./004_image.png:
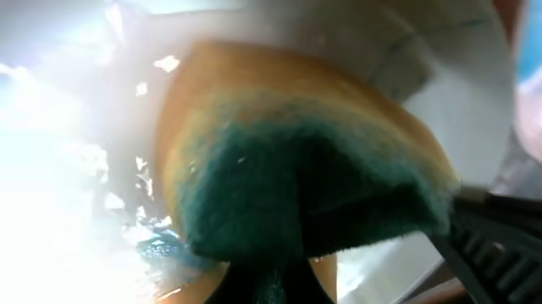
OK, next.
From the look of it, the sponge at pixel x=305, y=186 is 8.0 cm from the camera.
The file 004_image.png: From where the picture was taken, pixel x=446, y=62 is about 9.4 cm away.
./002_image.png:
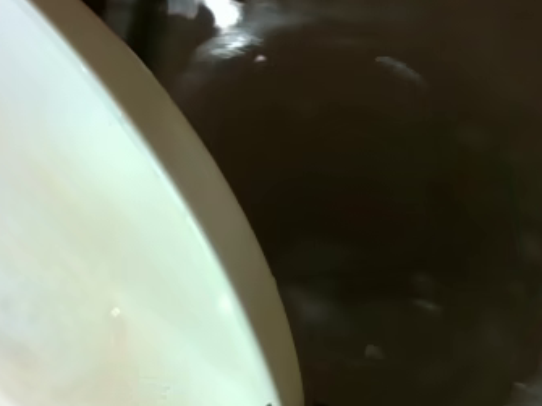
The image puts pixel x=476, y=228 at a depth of 20.3 cm.
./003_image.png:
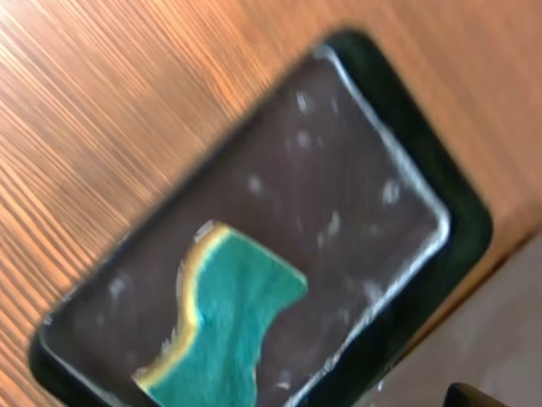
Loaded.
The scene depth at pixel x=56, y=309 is 28.5 cm.
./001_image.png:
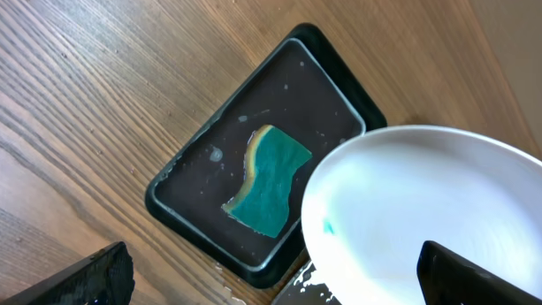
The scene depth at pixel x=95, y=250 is 29.2 cm.
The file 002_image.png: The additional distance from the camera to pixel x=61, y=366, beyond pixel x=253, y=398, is 2.3 cm.
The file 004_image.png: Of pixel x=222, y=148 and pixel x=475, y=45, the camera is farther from pixel x=475, y=45.
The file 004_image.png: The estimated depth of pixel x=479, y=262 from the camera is 10.3 cm.
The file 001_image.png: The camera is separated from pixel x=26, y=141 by 26.3 cm.
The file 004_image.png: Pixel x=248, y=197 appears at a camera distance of 7.4 cm.
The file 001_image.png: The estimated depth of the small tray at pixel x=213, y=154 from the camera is 32.7 cm.
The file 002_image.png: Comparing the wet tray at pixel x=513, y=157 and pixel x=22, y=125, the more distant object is the wet tray at pixel x=513, y=157.
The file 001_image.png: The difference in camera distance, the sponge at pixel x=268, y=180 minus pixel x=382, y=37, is -6.6 cm.
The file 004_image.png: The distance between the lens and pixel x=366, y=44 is 8.5 cm.
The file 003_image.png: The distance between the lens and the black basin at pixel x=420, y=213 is 38.3 cm.
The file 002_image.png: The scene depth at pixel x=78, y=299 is 11.9 cm.
